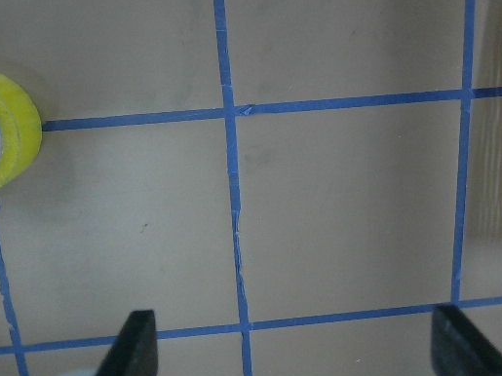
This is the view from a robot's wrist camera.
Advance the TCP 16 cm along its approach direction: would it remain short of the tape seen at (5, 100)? yes
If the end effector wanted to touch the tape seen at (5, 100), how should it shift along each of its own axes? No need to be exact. 23 cm to the left, then 8 cm up, then 23 cm forward
